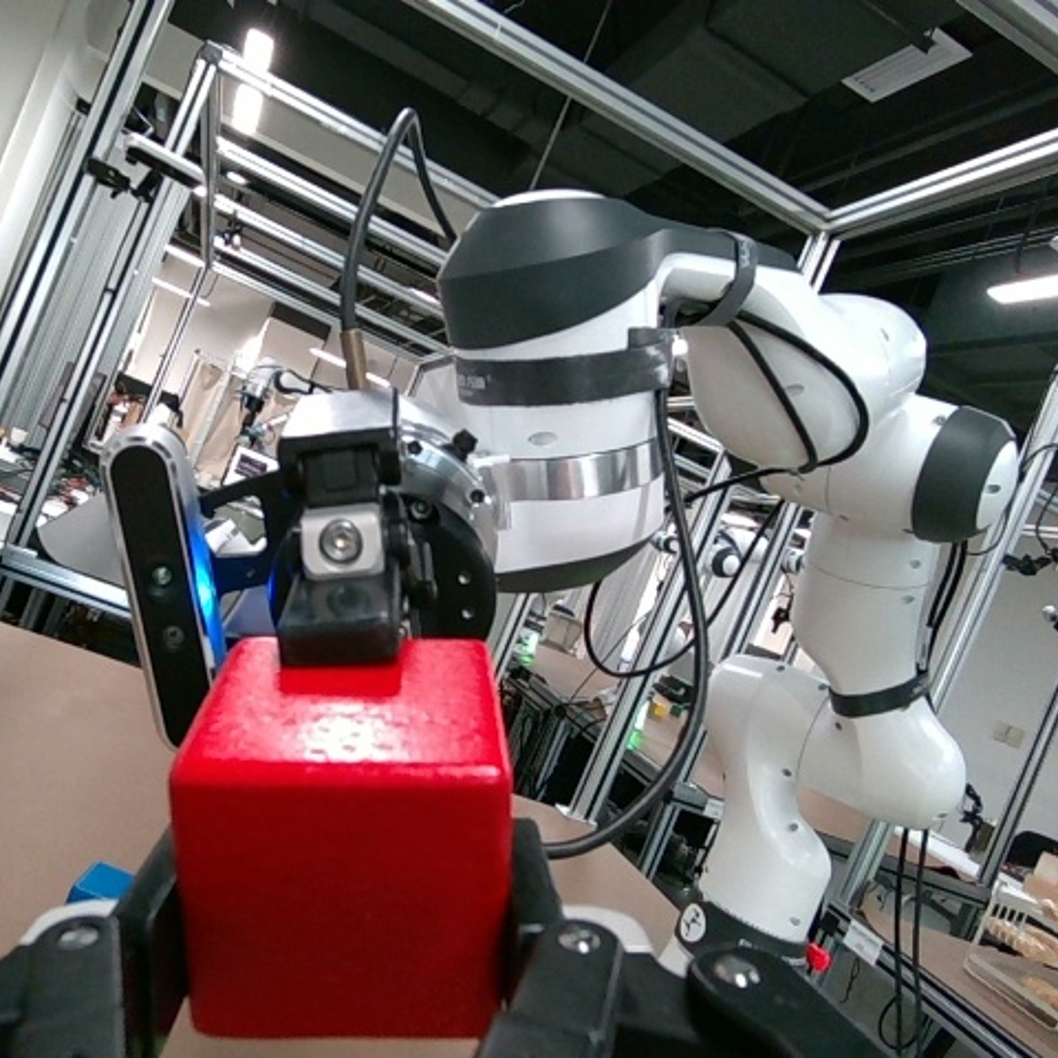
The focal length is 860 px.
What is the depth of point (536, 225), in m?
0.388
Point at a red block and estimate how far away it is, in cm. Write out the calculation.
Pixel: (342, 794)
Opposite edges: (175, 838), (510, 838)
Apparent size = 510 − 175 = 335 px
Real size ≈ 4.9 cm
Depth = focal length × real size ÷ apparent size = 860 × 4.9 ÷ 335 = 12.6 cm
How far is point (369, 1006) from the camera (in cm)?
13.1
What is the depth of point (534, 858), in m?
0.139
